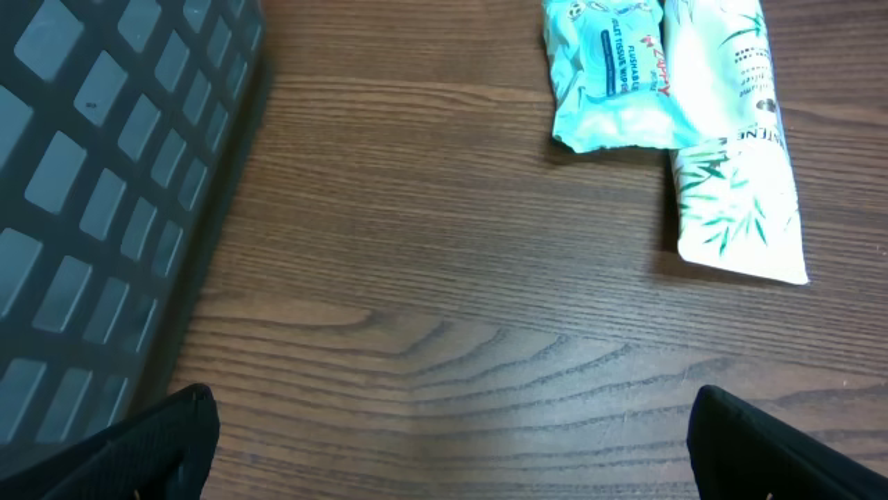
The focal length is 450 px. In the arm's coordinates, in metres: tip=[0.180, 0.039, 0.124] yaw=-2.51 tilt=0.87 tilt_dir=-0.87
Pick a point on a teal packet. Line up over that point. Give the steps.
Teal packet: at (618, 111)
Where the gripper would land: (466, 431)
Offset right in the image ≈ 0.085 m
Offset up in the image ≈ 0.161 m
Image right, in the arm's axes = (cos(yaw), sin(yaw)) = (cos(-2.51), sin(-2.51)) = (-0.807, -0.590)
Image up, in the arm's axes = (-sin(yaw), cos(yaw)) = (0.590, -0.807)
Move = offset right × image right + offset up × image up = 0.085 × (-0.807, -0.590) + 0.161 × (0.590, -0.807) = (0.026, -0.180) m
Target = tip + move = (0.180, 0.039) + (0.026, -0.180) = (0.206, -0.141) m
Distance to move = √(0.026² + (-0.180)²) = 0.182 m
Lined up already (within 0.02 m)? 0.182 ≥ 0.02, so no
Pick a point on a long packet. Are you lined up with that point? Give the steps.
Long packet: at (731, 172)
Where the gripper would land: (466, 431)
Offset right in the image ≈ 0.136 m
Offset up in the image ≈ 0.120 m
Image right, in the arm's axes = (cos(yaw), sin(yaw)) = (cos(-2.51), sin(-2.51)) = (-0.807, -0.590)
Image up, in the arm's axes = (-sin(yaw), cos(yaw)) = (0.590, -0.807)
Move = offset right × image right + offset up × image up = 0.136 × (-0.807, -0.590) + 0.120 × (0.590, -0.807) = (-0.039, -0.177) m
Target = tip + move = (0.180, 0.039) + (-0.039, -0.177) = (0.141, -0.138) m
Distance to move = √((-0.039)² + (-0.177)²) = 0.181 m
Lined up (within 0.02 m)? 0.181 ≥ 0.02, so no
